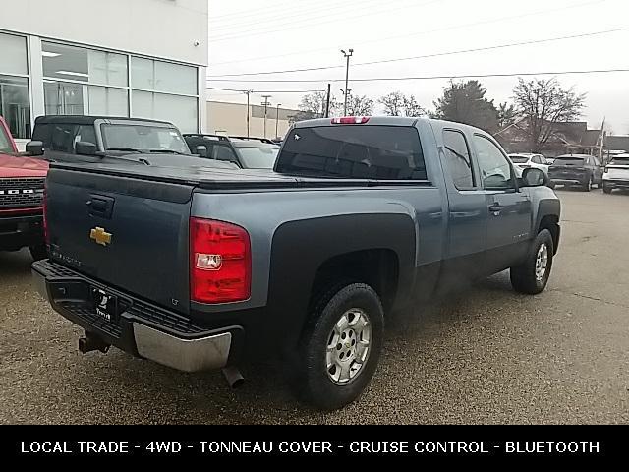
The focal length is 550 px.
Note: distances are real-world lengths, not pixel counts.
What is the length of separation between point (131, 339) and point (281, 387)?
120 cm

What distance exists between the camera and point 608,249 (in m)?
9.53

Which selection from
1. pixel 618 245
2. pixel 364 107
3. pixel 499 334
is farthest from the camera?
pixel 364 107

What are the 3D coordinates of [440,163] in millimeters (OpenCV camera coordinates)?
(965, -552, 4238)

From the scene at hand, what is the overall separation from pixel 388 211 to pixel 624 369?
231 cm

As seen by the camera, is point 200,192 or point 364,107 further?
point 364,107

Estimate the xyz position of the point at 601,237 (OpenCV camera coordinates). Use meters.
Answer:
(5.65, 0.03, 10.91)

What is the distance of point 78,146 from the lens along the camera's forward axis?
25.2ft

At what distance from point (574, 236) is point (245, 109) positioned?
229ft

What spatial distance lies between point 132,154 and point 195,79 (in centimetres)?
1182

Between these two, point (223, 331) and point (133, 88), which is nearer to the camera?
point (223, 331)

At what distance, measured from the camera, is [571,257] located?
8.67m

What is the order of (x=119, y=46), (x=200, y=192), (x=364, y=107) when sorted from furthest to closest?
(x=364, y=107) → (x=119, y=46) → (x=200, y=192)

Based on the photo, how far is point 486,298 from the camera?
601 centimetres

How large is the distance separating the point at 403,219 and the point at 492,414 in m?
1.32

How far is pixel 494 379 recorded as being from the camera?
3910 mm

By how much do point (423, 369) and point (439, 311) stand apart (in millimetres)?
1488

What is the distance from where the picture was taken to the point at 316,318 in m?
3.13

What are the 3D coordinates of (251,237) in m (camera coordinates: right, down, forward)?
(-0.30, 0.01, 2.63)

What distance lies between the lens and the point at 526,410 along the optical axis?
3453mm

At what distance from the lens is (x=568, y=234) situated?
11195mm

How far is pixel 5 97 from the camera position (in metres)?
14.5

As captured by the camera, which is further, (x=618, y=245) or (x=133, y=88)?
(x=133, y=88)
